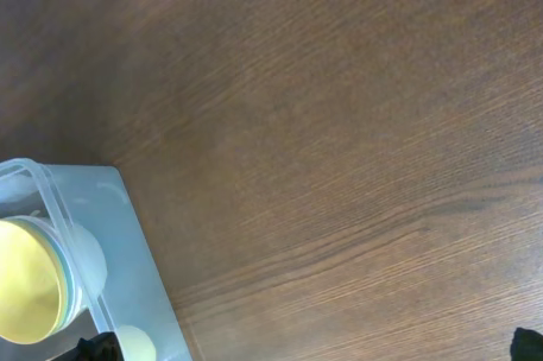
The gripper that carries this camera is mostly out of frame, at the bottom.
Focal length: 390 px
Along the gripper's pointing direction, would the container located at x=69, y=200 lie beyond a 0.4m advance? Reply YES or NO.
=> NO
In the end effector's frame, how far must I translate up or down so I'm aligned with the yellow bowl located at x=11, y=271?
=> 0.127m down
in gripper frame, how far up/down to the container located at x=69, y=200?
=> 0.048m down
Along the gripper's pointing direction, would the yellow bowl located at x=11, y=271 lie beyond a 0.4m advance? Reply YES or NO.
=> NO
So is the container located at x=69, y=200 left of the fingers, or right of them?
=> left
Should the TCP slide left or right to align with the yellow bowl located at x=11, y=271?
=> left
